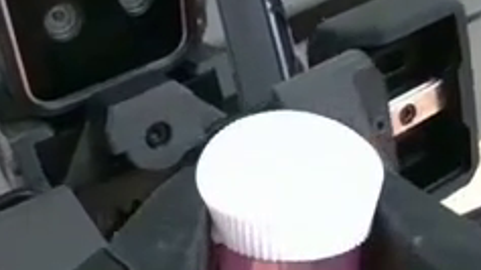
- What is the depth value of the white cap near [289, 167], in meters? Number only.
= 0.092
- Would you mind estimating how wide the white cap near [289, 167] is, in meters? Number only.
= 0.025
